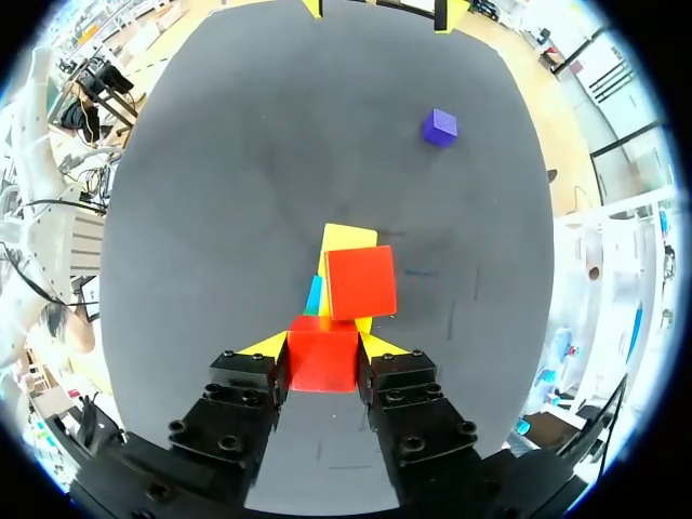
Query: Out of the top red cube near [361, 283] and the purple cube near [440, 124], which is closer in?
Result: top red cube
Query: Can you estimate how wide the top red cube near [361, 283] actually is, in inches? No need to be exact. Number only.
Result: 1
